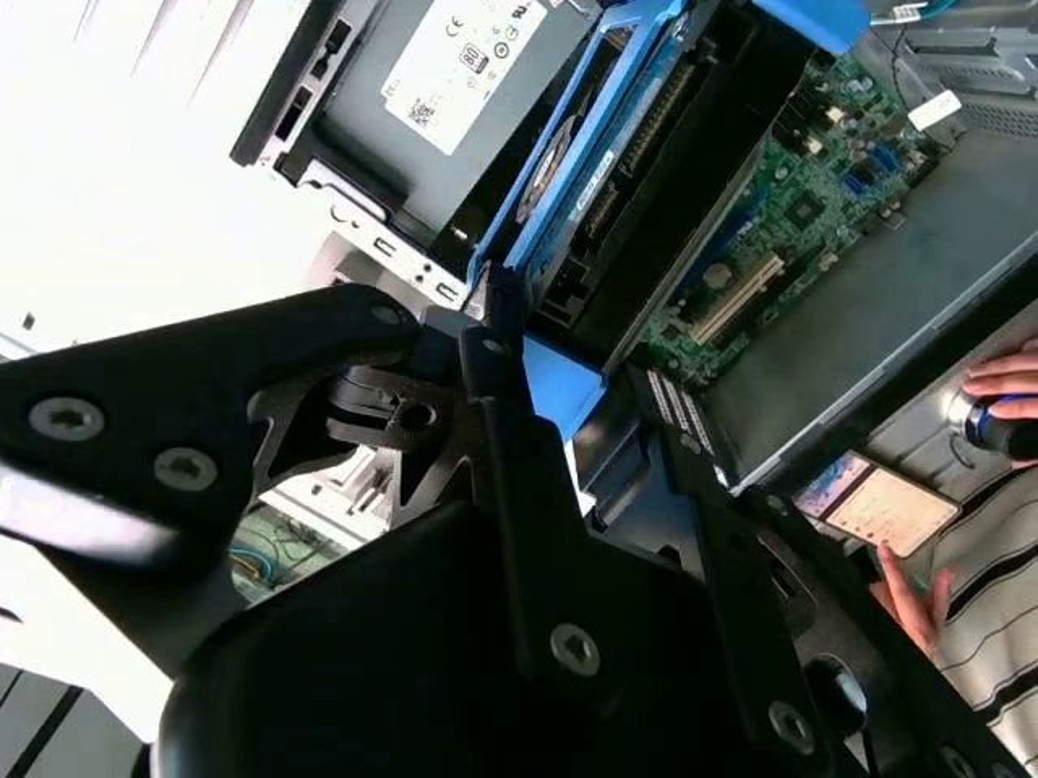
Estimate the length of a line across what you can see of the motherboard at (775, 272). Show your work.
Physical size ≈ 23.8 cm
Edge pixels: (706, 385), (887, 93)
Size in the image = √((887 - 706)² + (385 - 93)²) = 344 px
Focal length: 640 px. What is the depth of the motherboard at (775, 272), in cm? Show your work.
Distance = focal length · physical size / size in the image = 640 · 23.8 / 344 = 44.3 cm
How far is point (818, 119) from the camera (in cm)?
42.6
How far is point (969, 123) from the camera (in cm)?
42.4
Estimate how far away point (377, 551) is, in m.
0.073
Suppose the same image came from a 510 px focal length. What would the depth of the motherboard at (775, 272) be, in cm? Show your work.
Distance = focal length · physical size / size in the image = 510 · 23.8 / 344 = 35.3 cm
